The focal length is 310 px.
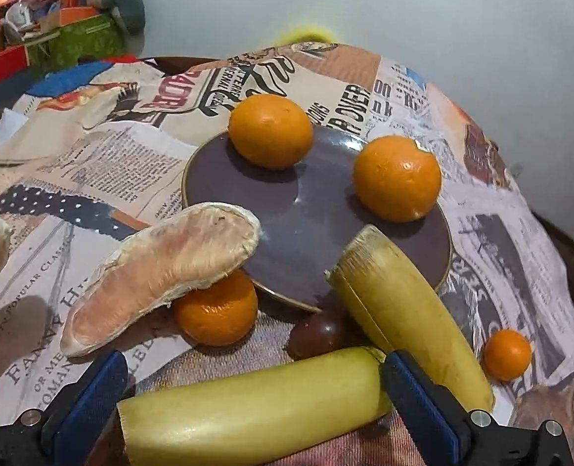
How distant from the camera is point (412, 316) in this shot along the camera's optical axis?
0.360ft

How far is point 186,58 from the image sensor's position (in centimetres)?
81.4

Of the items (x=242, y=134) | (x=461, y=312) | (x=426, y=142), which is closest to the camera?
(x=461, y=312)

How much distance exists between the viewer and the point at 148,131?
0.230 metres

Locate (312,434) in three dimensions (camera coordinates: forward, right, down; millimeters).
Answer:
(91, 11, 70)

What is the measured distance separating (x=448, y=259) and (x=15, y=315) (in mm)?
264

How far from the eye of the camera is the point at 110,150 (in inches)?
8.27

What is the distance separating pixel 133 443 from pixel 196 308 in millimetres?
58

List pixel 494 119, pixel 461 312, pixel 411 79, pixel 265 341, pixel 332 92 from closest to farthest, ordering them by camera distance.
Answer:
1. pixel 265 341
2. pixel 461 312
3. pixel 332 92
4. pixel 411 79
5. pixel 494 119

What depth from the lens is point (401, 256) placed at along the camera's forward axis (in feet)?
0.400

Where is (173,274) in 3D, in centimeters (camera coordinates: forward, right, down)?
(10.9, -4.3, 1.5)

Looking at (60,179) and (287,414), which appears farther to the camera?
(60,179)

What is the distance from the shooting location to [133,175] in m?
0.198

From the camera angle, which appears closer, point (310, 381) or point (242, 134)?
point (310, 381)

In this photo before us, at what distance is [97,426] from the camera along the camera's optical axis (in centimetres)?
6.5

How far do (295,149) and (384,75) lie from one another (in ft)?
1.422

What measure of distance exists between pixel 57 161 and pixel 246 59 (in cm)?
47.9

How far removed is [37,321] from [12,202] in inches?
4.55

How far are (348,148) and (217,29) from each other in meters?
1.399

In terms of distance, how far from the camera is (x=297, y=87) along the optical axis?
0.424 m

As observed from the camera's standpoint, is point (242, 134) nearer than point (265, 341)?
No

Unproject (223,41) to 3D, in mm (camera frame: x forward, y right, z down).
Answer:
(1280, -279, -959)

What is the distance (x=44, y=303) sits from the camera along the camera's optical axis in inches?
4.58
